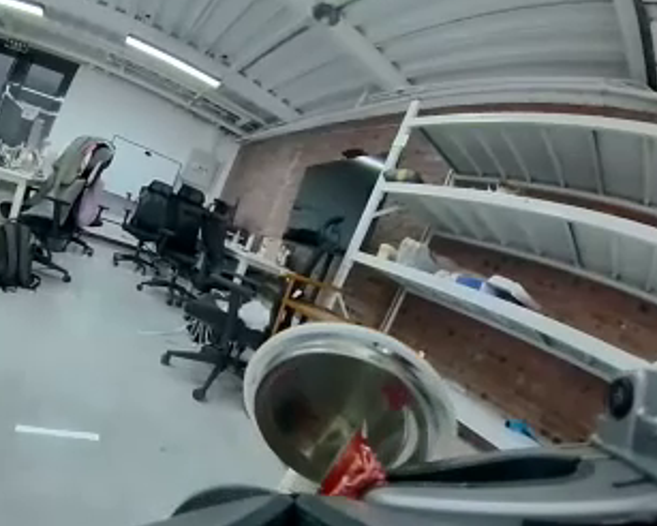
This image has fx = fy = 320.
Estimate how far from the lens point (557, 214) is. Answer in m. Return JSON.
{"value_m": 1.11}

Estimate how far from the lens point (529, 467) is. Answer in m. Return JSON.
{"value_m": 0.11}

Estimate how far from the lens point (172, 330) is. Answer in m. Return JSON.
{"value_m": 2.27}

